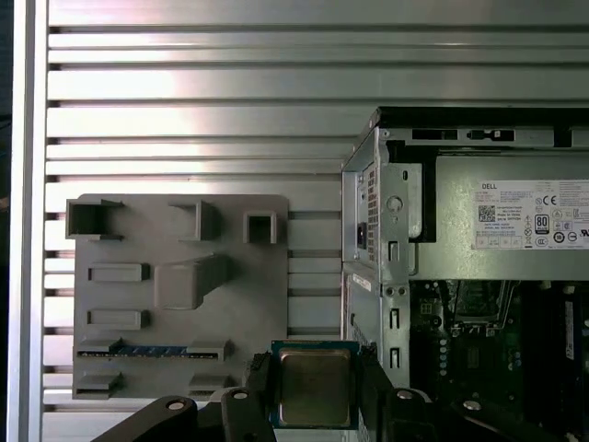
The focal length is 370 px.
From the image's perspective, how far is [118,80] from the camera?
0.384 metres

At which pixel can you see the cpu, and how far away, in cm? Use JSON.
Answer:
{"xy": [315, 388], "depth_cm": 14.9}

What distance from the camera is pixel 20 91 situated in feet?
1.260

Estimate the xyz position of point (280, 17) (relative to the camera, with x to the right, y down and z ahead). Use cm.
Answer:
(-1.6, -22.2, 38.5)

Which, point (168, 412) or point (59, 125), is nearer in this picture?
point (168, 412)

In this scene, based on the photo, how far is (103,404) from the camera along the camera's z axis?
0.372m

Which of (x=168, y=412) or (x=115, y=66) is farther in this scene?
(x=115, y=66)

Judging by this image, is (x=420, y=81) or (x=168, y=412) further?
(x=420, y=81)

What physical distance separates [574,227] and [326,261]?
0.213 m

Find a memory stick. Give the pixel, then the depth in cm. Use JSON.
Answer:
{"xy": [152, 350], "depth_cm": 35.9}

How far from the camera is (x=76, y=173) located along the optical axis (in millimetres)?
382

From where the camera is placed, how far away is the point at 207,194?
14.82 inches

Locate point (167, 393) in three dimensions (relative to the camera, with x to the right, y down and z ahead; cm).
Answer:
(-12.9, 17.1, 36.7)

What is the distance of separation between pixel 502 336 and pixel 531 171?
20.8 centimetres

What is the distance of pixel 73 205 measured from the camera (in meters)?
0.337

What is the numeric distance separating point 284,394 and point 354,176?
0.258 meters

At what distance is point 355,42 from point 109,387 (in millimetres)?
428

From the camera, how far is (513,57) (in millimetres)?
384

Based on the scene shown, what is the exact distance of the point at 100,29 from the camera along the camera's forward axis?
1.267 ft
